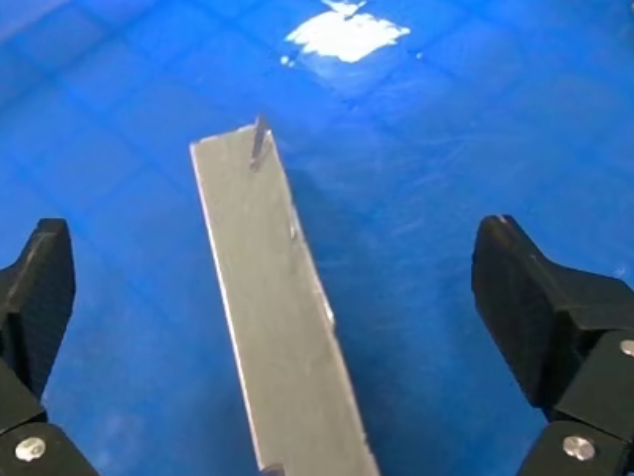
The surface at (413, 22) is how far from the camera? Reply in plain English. The surface at (413, 22) sits about 0.278 metres away.
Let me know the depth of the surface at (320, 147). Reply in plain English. About 0.247 metres from the camera.
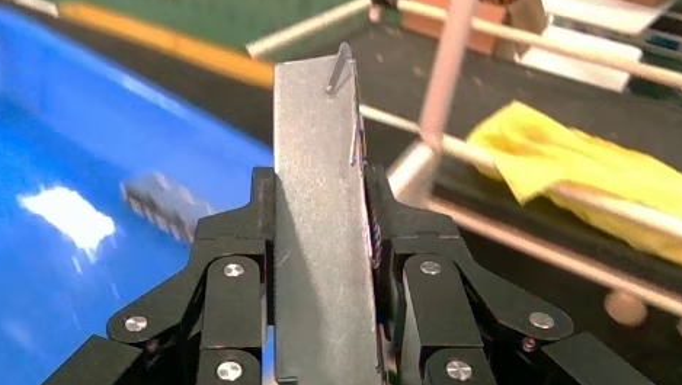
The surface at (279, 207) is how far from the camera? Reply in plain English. The surface at (279, 207) sits about 0.155 metres away.
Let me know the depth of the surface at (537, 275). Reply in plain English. About 1.408 metres from the camera.
